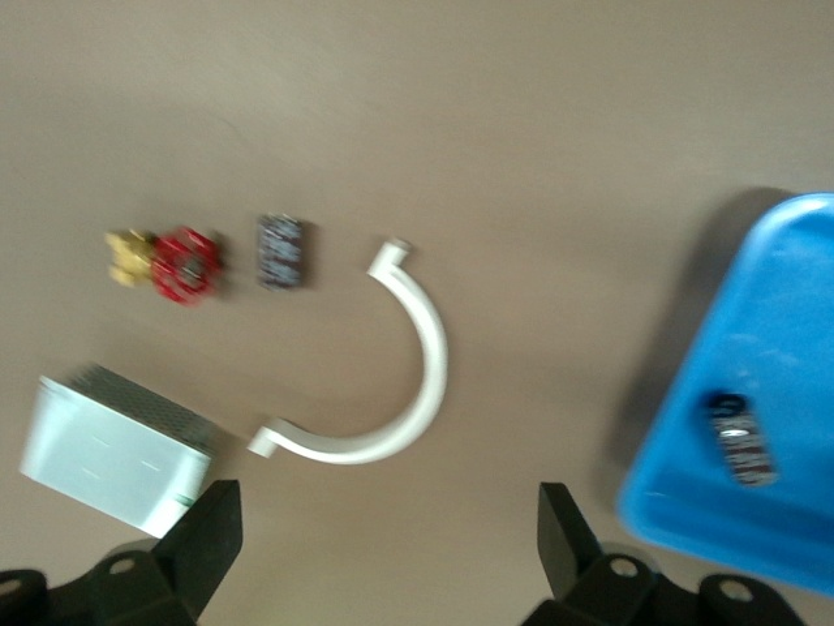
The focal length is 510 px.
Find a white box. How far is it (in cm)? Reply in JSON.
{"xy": [117, 450], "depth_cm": 38.4}
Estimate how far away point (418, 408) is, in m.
0.361
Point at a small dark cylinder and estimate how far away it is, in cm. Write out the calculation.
Location: (280, 251)
Endpoints: (280, 289), (284, 216)
Apparent size = sqrt((284 - 280)**2 + (289 - 216)**2) = 73 px
Physical size ~ 4.9 cm
Distance = focal length * physical size / apparent size = 510 * 4.9 / 73 = 34.2 cm
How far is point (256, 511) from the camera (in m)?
0.435
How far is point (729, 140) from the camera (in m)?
0.310
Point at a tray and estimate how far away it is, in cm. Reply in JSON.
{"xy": [768, 352], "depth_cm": 34.5}
